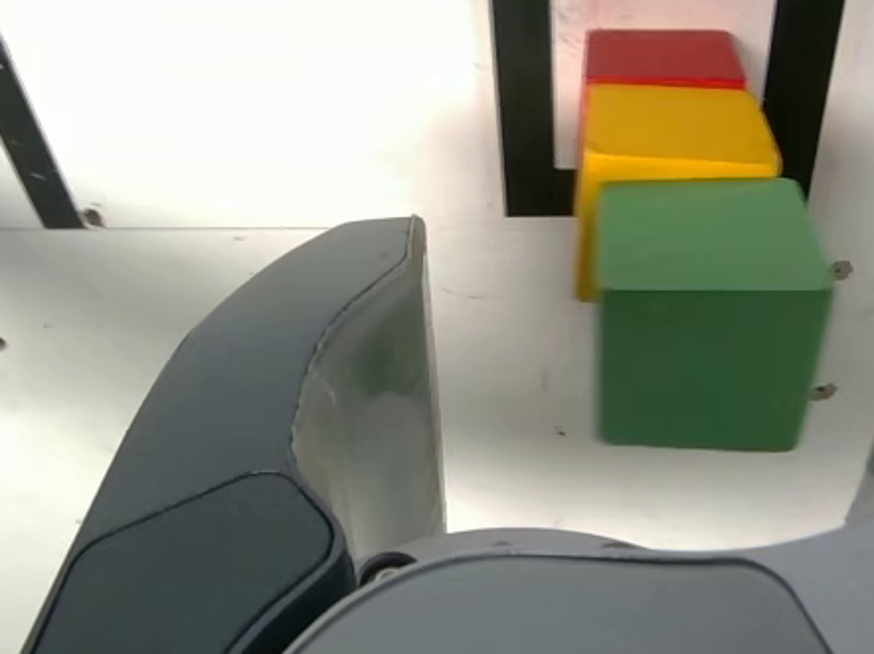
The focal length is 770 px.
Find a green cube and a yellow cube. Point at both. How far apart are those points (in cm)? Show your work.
Green cube: pixel (714, 275), depth ~ 13.6 cm
Yellow cube: pixel (649, 133), depth ~ 17.1 cm
Difference across the image ~ 3.3 cm
Depth difference = 17.1 - 13.6 = 3.5 cm
Straight-line distance = sqrt(difference across the image**2 + depth difference**2) = sqrt(3.3**2 + 3.5**2) = 4.8 cm
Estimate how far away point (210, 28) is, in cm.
24.9
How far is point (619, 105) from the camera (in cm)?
18.3
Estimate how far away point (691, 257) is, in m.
0.14
